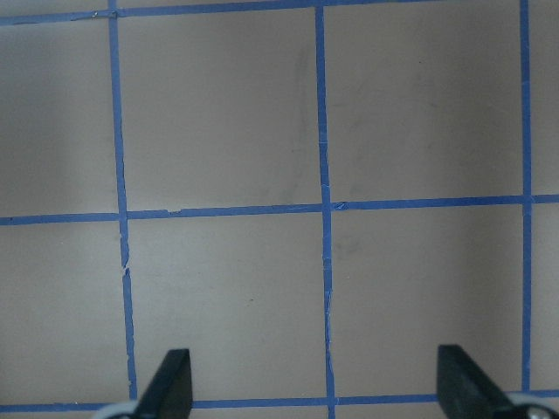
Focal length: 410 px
point column 255, row 190 depth (cm): 48
camera-to-point column 218, row 59 distance (cm): 47
depth of point column 312, row 99 (cm): 47
point column 312, row 99 ↔ point column 279, row 366 distance (cm): 32
viewer distance to point column 37, row 173 (cm): 48
depth reading for point column 255, row 367 (cm): 49
